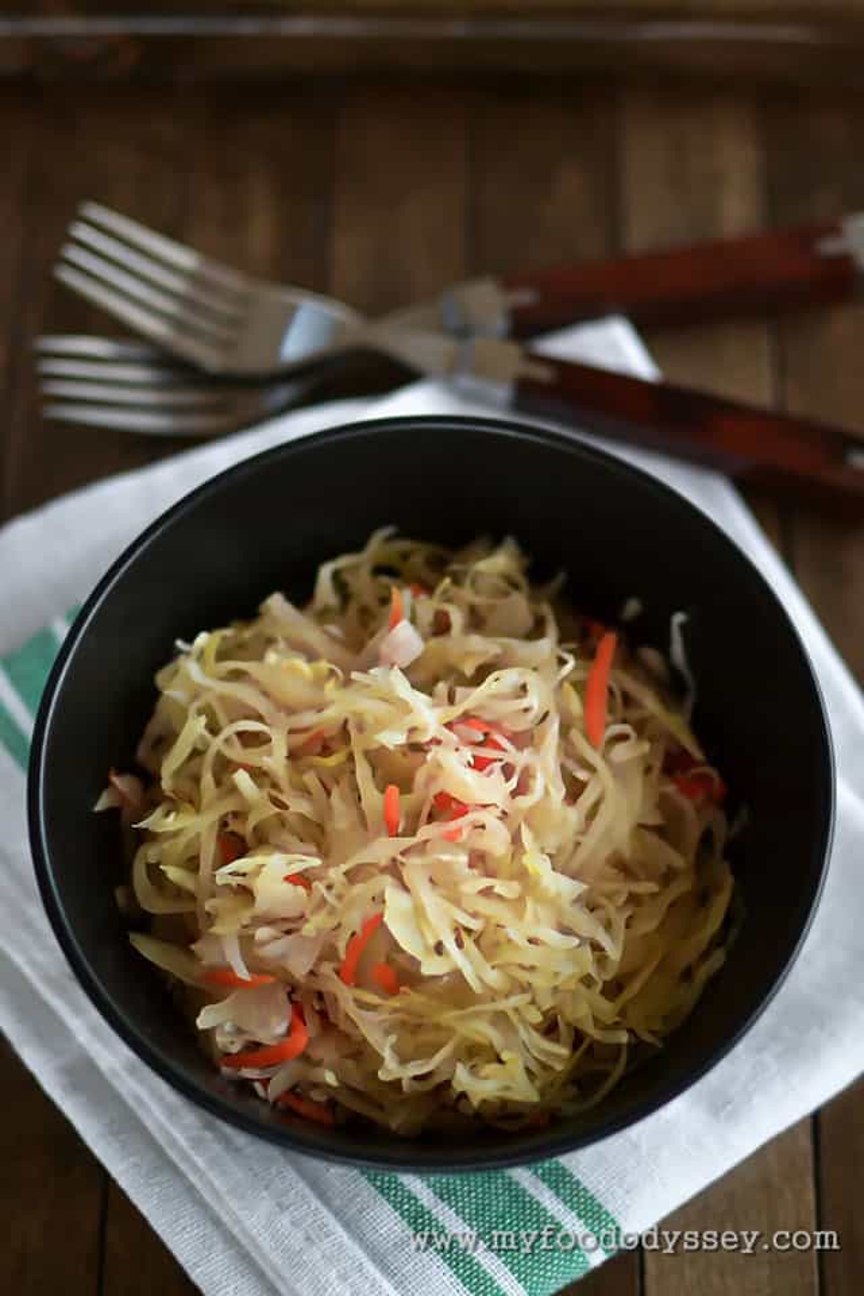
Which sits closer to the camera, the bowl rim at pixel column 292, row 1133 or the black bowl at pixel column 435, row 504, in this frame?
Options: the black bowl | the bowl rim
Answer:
the bowl rim
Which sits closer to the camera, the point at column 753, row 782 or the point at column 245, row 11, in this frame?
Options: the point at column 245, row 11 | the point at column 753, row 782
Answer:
the point at column 753, row 782
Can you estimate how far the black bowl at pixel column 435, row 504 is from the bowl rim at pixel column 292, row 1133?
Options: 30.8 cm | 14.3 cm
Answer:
14.3 cm
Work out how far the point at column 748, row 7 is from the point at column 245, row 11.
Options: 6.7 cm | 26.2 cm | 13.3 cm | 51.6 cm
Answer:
13.3 cm
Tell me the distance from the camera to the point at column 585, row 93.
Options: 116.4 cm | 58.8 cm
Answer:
58.8 cm
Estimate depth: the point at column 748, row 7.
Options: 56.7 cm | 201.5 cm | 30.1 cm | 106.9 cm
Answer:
56.7 cm
